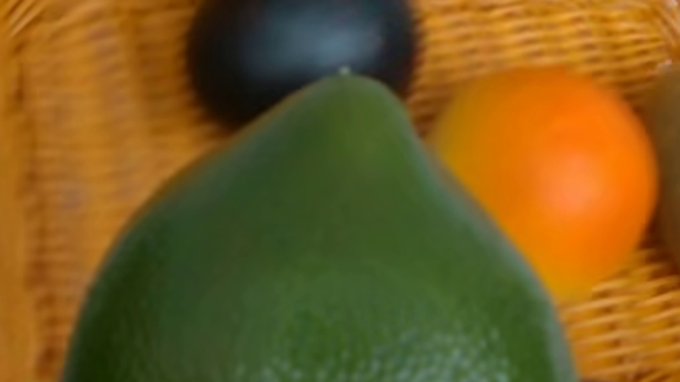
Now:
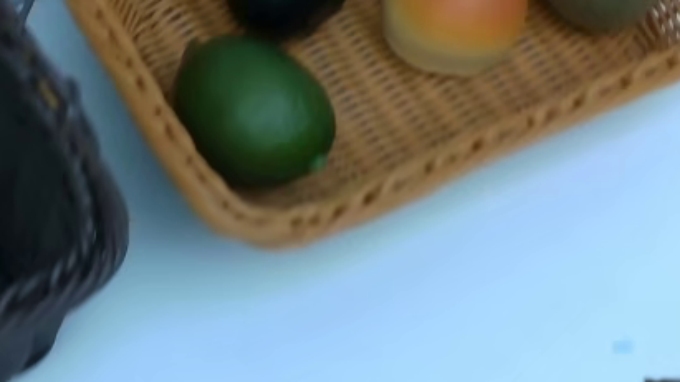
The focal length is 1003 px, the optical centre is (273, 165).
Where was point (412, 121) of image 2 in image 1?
hidden
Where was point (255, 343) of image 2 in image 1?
out of view
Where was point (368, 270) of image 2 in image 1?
out of view
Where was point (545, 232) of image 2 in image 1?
out of view
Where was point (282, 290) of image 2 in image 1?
out of view
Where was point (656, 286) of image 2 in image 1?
out of view
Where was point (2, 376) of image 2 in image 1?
out of view
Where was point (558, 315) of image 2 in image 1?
out of view
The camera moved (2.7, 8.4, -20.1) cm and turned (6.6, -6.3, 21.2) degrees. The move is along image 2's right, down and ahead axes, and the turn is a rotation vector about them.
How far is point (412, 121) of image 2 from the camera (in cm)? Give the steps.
In image 1: hidden, so can't triangulate
Depth by eye ~ 48.4 cm
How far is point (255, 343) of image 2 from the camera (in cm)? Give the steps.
In image 1: out of view, so can't triangulate
Depth by eye ~ 42.7 cm
